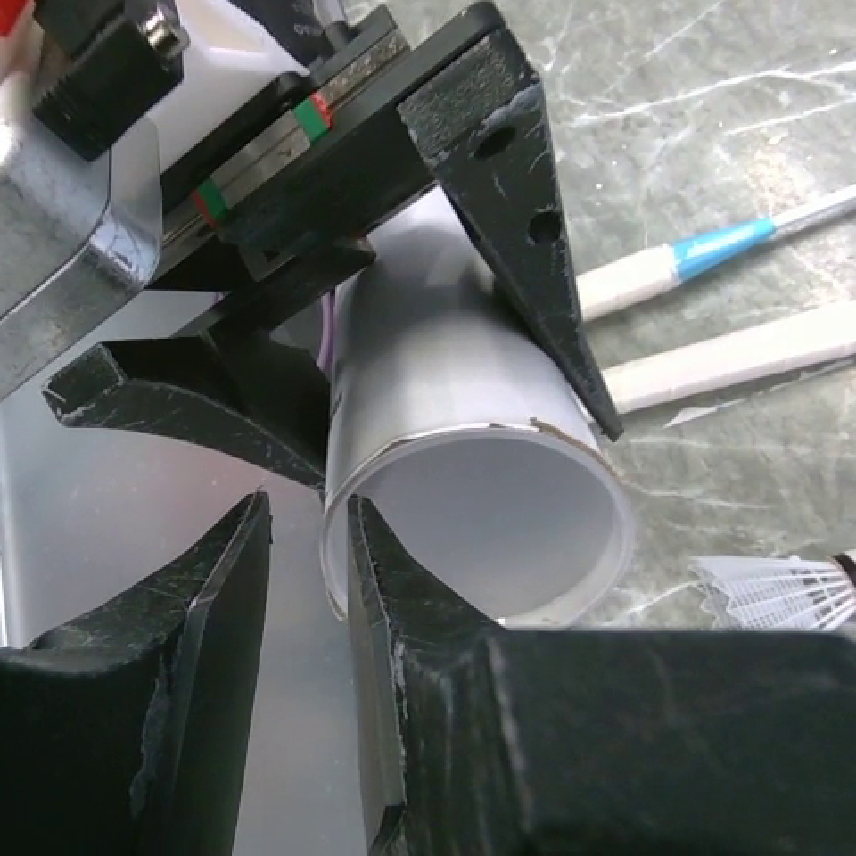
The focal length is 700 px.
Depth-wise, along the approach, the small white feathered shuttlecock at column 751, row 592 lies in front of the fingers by 5.8 cm.
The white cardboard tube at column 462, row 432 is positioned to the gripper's right.
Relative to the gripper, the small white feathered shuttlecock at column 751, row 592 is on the right.
